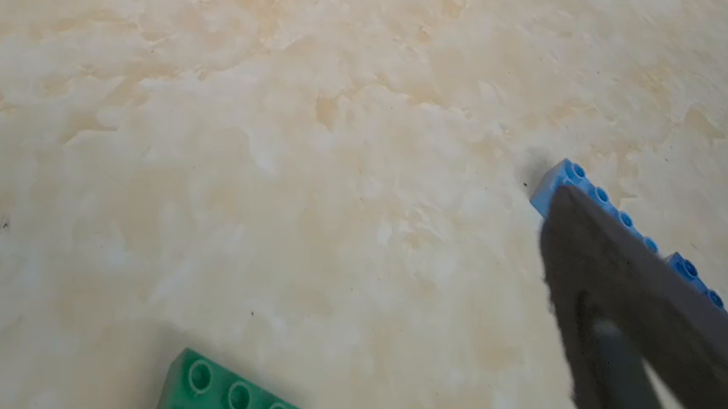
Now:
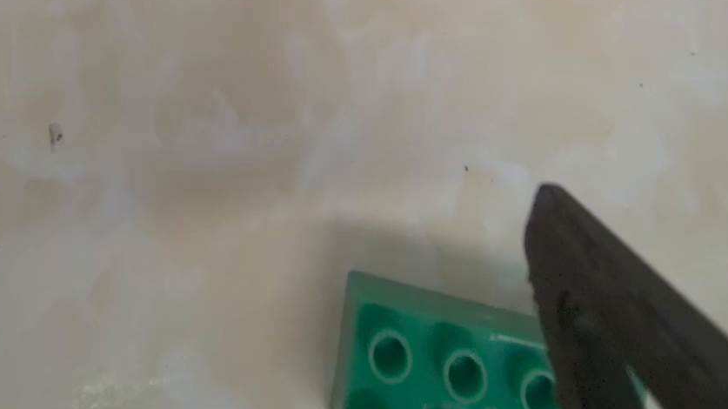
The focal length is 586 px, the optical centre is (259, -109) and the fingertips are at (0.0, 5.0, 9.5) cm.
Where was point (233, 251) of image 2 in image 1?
[101, 330]
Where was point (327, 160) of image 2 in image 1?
[172, 287]
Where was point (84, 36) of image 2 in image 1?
[42, 165]
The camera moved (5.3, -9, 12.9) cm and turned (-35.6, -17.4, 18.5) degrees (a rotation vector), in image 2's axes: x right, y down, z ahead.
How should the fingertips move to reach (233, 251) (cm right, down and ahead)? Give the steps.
Match in image 1: (101, 330)
Lens distortion: small
Corrected for the turn = (101, 330) rotated by (35.6, 17.4, -18.5) degrees = (362, -100)
Shift in y = -100 − 251 = -351 px
Pixels from centre = -100 − (-109) = 9 px
Depth = (focal length × move down − pixels from centre × move ahead) ÷ shift = (586 × (-9) − 9 × 12.9) ÷ (-351) = (-5274 − 116.1) ÷ (-351) = -5390.1 ÷ (-351) = 15.4 cm
Right of the camera ≈ -0.7 cm
Down from the camera ≈ 8.9 cm
Offset = (right, down, depth) − fingertips = (-0.7, 8.9, 15.4) − (0.0, 5.0, 9.5) = (-0.7, 3.9, 5.9) cm
Between the fingers? no
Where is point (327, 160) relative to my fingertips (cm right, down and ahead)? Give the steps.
Match in image 1: (172, 287)
Lens distortion: small
Corrected for the turn = (172, 287) rotated by (35.6, 17.4, -18.5) degrees = (410, -140)
Shift in y = -140 − 160 = -300 px
Pixels from centre = -140 − (-109) = -31 px
Depth = (focal length × move down − pixels from centre × move ahead) ÷ shift = (586 × (-9) − (-31) × 12.9) ÷ (-300) = (-5274 − (-399.9)) ÷ (-300) = -4874.1 ÷ (-300) = 16.2 cm
Right of the camera ≈ 1.9 cm
Down from the camera ≈ 7.0 cm
Offset = (right, down, depth) − fingertips = (1.9, 7.0, 16.2) − (0.0, 5.0, 9.5) = (1.9, 2.0, 6.7) cm
Between the fingers? no
